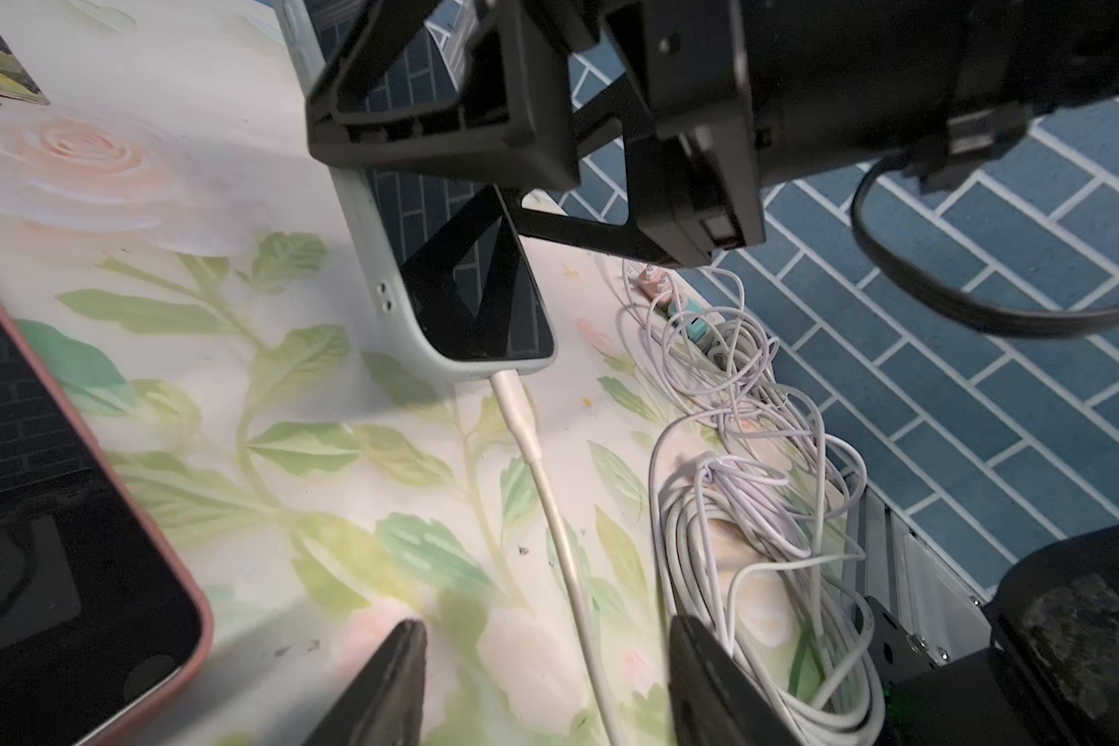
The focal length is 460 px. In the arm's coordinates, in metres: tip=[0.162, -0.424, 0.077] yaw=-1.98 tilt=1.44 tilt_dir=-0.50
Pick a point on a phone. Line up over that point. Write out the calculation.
Phone: at (57, 613)
Going straight down, the gripper lands at: (412, 736)
Offset right in the image ≈ -0.088 m
Offset up in the image ≈ 0.005 m
Image right, in the arm's axes = (cos(yaw), sin(yaw)) = (cos(-1.98), sin(-1.98)) = (-0.398, -0.917)
Image up, in the arm's axes = (-sin(yaw), cos(yaw)) = (0.917, -0.398)
Move = offset right × image right + offset up × image up = -0.088 × (-0.398, -0.917) + 0.005 × (0.917, -0.398) = (0.040, 0.079) m
Target = tip + move = (0.162, -0.424) + (0.040, 0.079) = (0.202, -0.345) m
Length of the move = √(0.040² + 0.079²) = 0.089 m
Already lined up (within 0.02 m)? 0.089 ≥ 0.02, so no
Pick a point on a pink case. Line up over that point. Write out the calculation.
Pink case: at (144, 707)
Going straight down, the gripper lands at: (412, 736)
Offset right in the image ≈ -0.064 m
Offset up in the image ≈ -0.007 m (measured in the arm's xy plane; from this camera angle, the point appears above the landing spot)
Image right, in the arm's axes = (cos(yaw), sin(yaw)) = (cos(-1.98), sin(-1.98)) = (-0.398, -0.917)
Image up, in the arm's axes = (-sin(yaw), cos(yaw)) = (0.917, -0.398)
Move = offset right × image right + offset up × image up = -0.064 × (-0.398, -0.917) + (-0.007) × (0.917, -0.398) = (0.019, 0.061) m
Target = tip + move = (0.162, -0.424) + (0.019, 0.061) = (0.181, -0.363) m
Length of the move = √(0.019² + 0.061²) = 0.064 m
Already lined up (within 0.02 m)? 0.064 ≥ 0.02, so no
